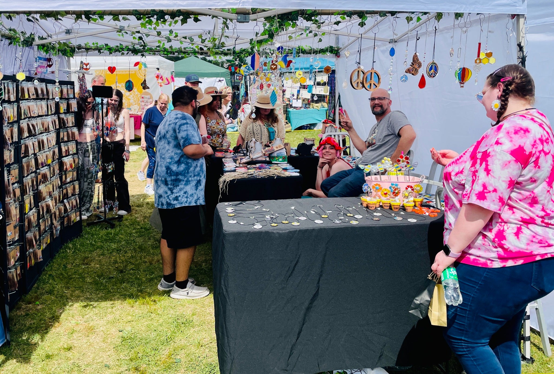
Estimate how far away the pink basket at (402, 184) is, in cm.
248.2
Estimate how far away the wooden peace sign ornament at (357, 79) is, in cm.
537.9
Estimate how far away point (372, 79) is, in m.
5.254
